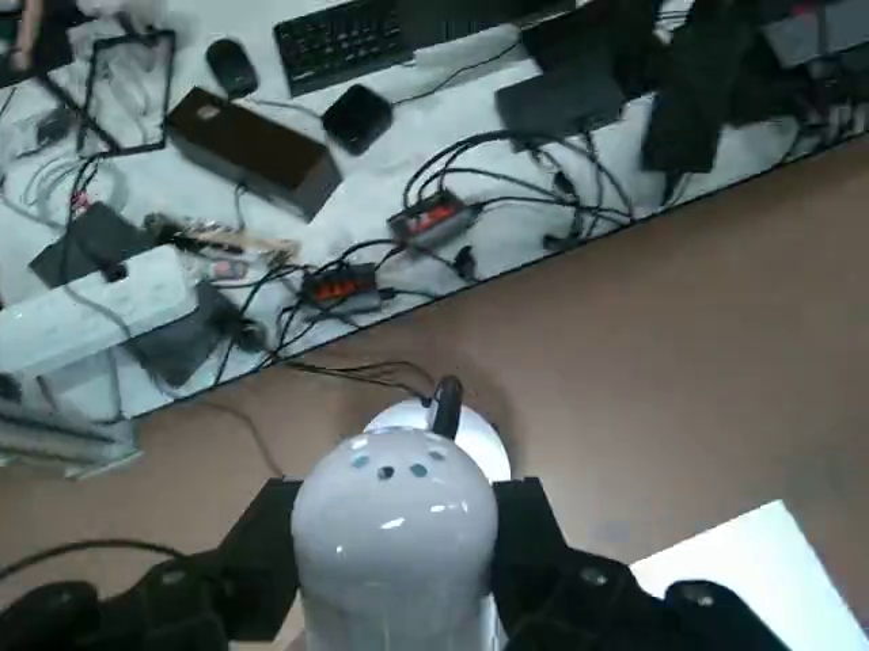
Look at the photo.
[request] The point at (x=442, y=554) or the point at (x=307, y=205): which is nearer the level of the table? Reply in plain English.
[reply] Of the point at (x=442, y=554) and the point at (x=307, y=205), the point at (x=307, y=205) is lower.
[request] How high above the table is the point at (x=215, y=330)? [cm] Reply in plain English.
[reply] Measured up from the table, the point at (x=215, y=330) is at 1.6 centimetres.
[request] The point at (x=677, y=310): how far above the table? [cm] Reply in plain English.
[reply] Measured up from the table, the point at (x=677, y=310) is at 0.0 centimetres.
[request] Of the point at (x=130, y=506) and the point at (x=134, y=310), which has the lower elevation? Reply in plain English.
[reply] Of the point at (x=130, y=506) and the point at (x=134, y=310), the point at (x=130, y=506) is lower.
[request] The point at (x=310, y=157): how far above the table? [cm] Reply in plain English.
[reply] The point at (x=310, y=157) is 6.7 centimetres above the table.
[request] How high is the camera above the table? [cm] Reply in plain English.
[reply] The camera is 56.9 centimetres above the table.
